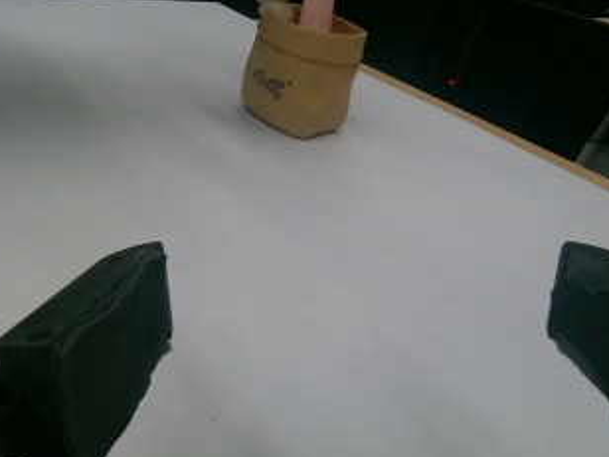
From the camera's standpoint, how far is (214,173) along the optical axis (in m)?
0.263

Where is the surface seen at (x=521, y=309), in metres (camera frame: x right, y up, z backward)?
(0.110, -0.041, -0.212)

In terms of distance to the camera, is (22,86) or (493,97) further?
(493,97)

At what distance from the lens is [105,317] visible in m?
0.067

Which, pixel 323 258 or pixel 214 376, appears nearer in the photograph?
pixel 214 376

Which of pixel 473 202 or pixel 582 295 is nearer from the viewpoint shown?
pixel 582 295

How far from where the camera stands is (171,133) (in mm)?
294

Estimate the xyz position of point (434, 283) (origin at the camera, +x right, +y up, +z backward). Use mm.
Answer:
(66, -28, -217)

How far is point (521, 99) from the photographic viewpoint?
5.351 feet

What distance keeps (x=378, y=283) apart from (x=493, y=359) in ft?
0.199

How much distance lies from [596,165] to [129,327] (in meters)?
1.757

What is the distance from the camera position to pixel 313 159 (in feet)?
0.992

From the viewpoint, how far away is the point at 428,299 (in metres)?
0.206

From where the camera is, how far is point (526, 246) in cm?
26.3

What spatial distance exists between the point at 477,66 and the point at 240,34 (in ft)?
5.117

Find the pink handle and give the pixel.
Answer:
(317, 10)

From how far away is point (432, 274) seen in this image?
223 millimetres

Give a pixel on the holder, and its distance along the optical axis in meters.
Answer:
(301, 74), 0.296 meters

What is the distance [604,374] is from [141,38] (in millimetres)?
481
